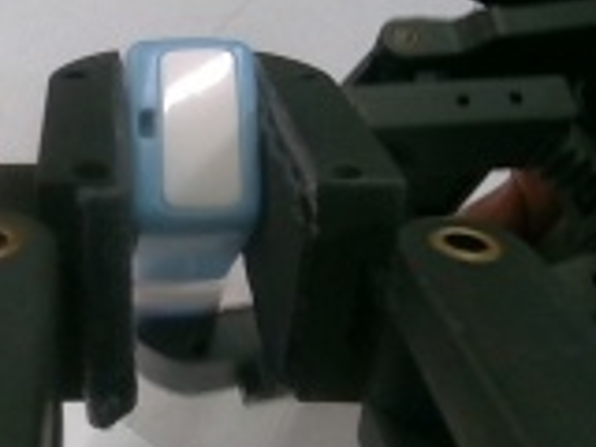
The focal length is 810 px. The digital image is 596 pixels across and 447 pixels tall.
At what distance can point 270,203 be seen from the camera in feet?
0.336

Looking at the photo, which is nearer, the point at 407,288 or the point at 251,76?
the point at 407,288

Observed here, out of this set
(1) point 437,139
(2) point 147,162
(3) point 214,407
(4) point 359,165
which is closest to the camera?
(4) point 359,165

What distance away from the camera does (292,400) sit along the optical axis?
234mm

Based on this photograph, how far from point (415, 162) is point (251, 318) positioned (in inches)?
2.10

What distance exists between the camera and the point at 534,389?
0.066 meters

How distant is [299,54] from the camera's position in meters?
0.356

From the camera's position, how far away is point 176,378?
13.7 cm

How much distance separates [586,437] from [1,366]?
1.70 inches

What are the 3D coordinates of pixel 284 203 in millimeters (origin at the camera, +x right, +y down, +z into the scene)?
(-2, -2, 96)

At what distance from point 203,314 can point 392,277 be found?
0.056 m

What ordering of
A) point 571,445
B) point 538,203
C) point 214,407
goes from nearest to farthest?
point 571,445 → point 538,203 → point 214,407

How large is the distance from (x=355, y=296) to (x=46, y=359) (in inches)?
1.56

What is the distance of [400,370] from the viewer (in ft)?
0.293

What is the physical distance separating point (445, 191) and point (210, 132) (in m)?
0.090

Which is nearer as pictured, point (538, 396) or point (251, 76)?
point (538, 396)

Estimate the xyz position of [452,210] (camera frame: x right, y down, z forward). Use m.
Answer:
(0.035, -0.003, 0.201)

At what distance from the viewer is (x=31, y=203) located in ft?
0.291

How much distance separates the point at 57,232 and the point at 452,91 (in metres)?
0.101

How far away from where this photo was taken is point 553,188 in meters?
0.180

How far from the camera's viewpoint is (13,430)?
0.056 m

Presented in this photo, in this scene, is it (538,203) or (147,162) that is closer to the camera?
(147,162)

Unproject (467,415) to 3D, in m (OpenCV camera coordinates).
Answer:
(0.013, 0.015, 0.070)
